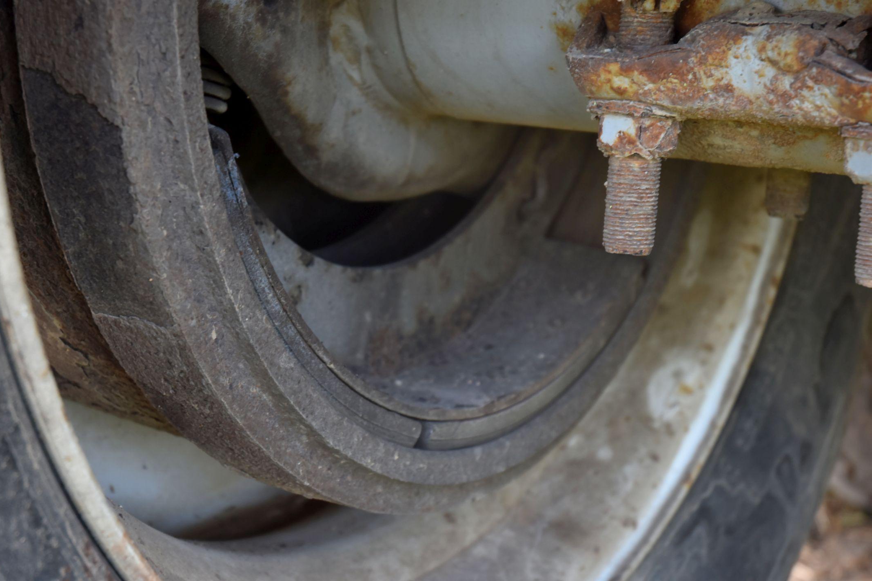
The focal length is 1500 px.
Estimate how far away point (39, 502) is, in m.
0.331
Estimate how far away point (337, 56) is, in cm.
44.4
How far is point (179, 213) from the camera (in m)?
0.368
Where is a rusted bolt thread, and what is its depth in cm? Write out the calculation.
Location: (631, 205)
Opposite edges: (629, 253), (635, 156)
Apparent size = sqrt((635 - 629)**2 + (253 - 156)**2) = 97 px
Physical size ~ 2.6 cm
Depth = focal length * physical size / apparent size = 1500 * 2.6 / 97 = 40.2 cm
